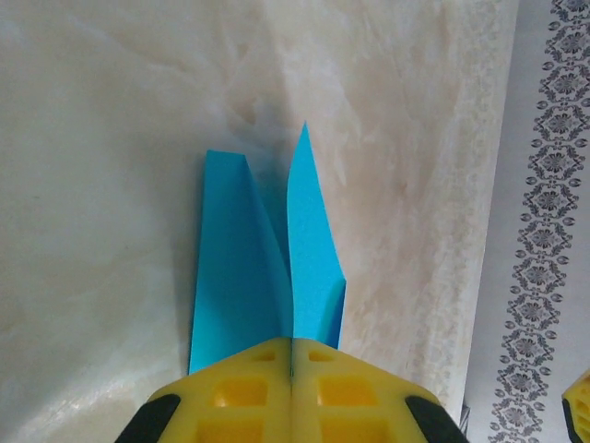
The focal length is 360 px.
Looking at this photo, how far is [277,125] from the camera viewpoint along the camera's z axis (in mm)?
133

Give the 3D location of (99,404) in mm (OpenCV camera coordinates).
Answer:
(-48, 46, 91)

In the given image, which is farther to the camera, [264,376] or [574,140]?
[574,140]

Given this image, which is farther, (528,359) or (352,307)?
(528,359)

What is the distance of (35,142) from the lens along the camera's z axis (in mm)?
74

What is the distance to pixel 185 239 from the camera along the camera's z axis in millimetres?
107

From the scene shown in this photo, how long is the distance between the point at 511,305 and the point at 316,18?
611mm

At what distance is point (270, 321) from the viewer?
0.13 metres

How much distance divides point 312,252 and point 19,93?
0.11m

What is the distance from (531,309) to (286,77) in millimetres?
620

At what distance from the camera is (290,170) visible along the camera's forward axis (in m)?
0.13

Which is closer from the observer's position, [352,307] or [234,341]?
[234,341]

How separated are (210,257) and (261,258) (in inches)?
0.78

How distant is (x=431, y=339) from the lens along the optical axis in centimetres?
35.9

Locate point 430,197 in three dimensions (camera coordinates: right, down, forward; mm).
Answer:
(115, -22, 294)

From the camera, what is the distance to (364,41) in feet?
0.58

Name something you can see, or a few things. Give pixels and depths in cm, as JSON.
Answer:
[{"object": "paper", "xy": [238, 277], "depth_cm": 12.0}]

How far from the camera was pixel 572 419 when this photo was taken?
260 millimetres
